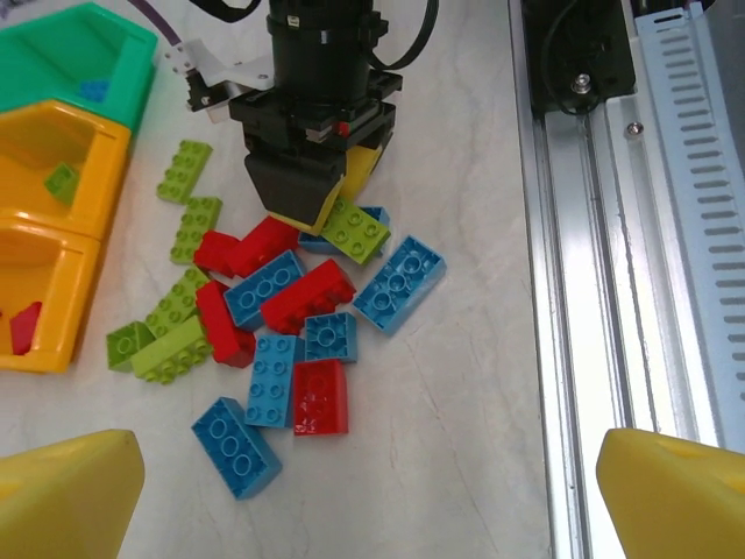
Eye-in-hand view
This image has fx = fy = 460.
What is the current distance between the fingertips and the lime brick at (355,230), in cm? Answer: 23.9 cm.
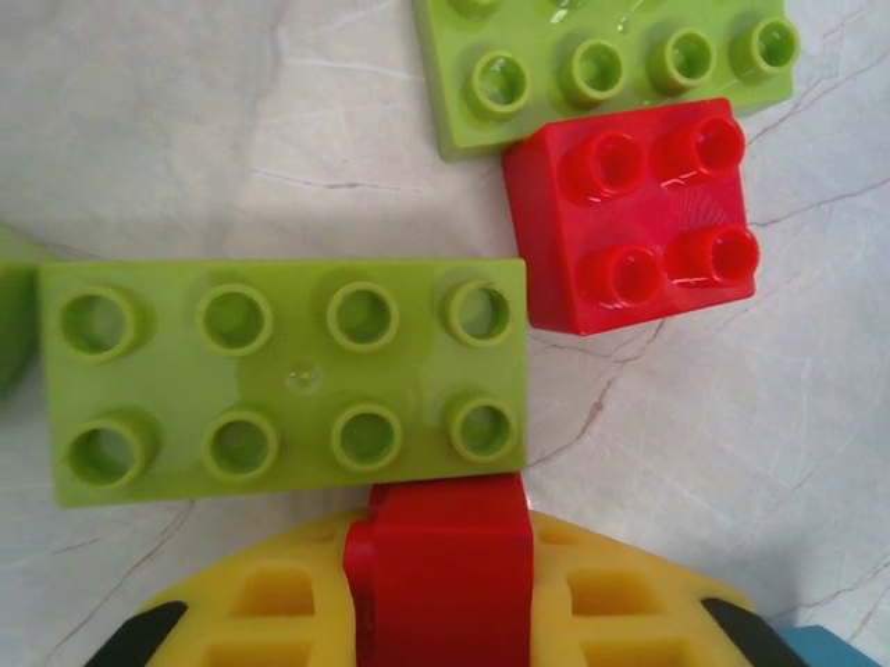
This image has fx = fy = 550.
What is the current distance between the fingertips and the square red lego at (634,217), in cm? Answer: 6.1 cm.
